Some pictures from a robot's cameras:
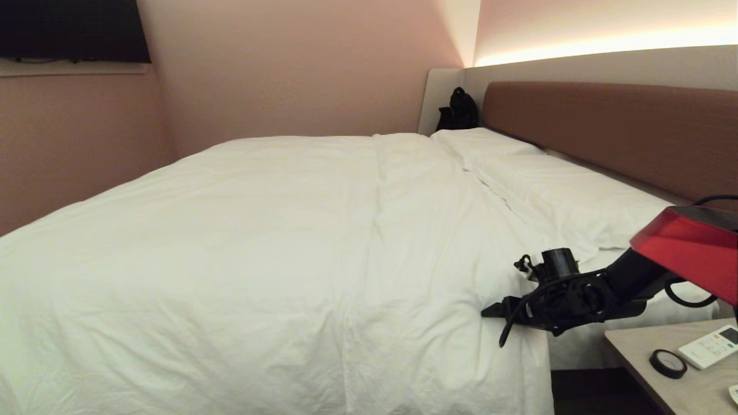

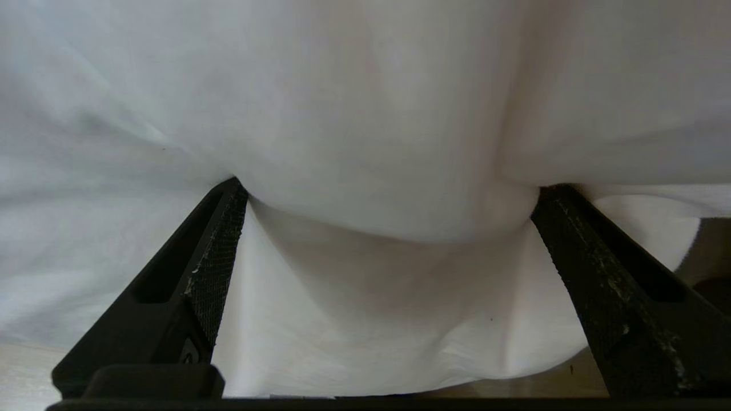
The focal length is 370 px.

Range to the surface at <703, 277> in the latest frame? 548 millimeters
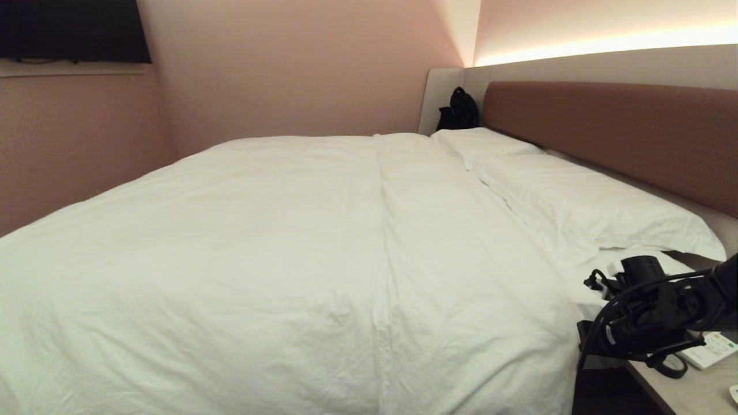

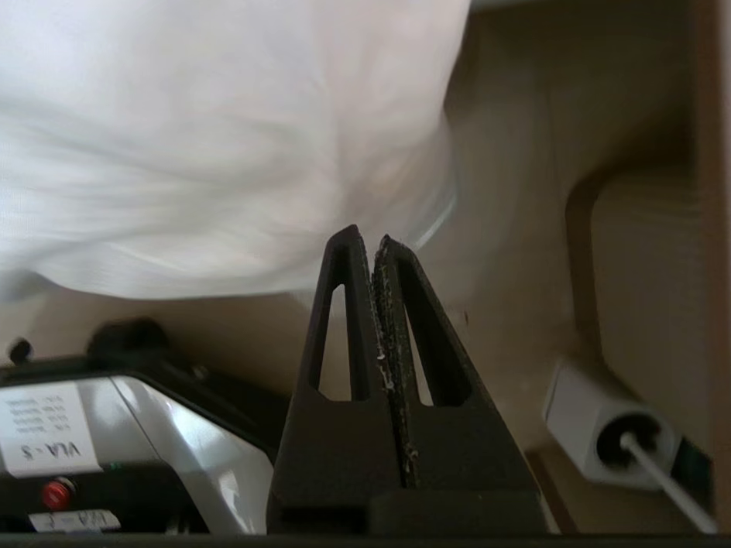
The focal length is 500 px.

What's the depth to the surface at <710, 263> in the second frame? 543 millimeters
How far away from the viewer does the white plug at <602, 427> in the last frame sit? 628 millimeters
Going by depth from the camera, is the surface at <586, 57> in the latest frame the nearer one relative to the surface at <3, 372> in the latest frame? No
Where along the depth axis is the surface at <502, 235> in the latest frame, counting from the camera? 690 millimeters
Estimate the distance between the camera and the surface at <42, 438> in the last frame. 507 millimeters
